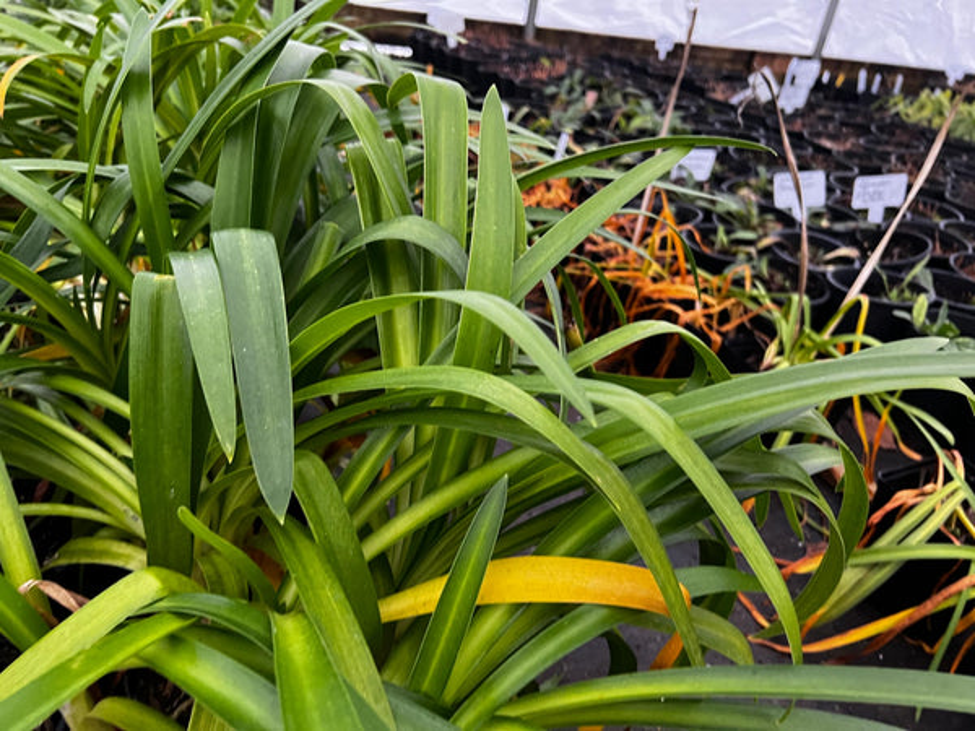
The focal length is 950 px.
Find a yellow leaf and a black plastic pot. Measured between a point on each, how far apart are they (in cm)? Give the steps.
Yellow leaf: pixel (541, 585), depth ≈ 62.2 cm
Black plastic pot: pixel (914, 570), depth ≈ 108.5 cm
Difference in the image plane ≈ 46.0 cm
Depth difference = 108.5 − 62.2 = 46.3 cm
Distance = √(difference in the image plane² + depth difference²) = √(46.0² + 46.3²) = 65.3 cm
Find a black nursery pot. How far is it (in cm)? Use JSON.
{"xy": [879, 304], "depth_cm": 154.6}
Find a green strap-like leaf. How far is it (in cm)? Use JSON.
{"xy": [559, 441], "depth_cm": 55.9}
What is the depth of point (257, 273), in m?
0.593
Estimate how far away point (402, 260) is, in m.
0.753
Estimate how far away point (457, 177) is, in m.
0.747
